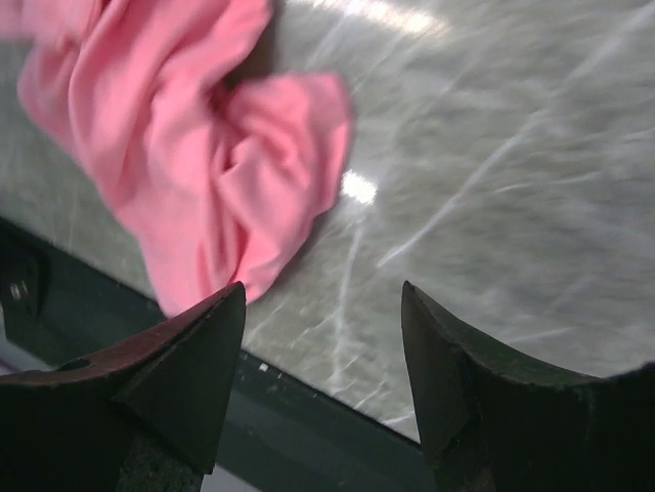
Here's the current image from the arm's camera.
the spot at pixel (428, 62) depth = 7.8 inches
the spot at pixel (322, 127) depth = 8.4 inches
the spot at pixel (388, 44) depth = 7.9 inches
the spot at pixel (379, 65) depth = 8.1 inches
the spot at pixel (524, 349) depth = 8.7 inches
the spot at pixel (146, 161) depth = 8.9 inches
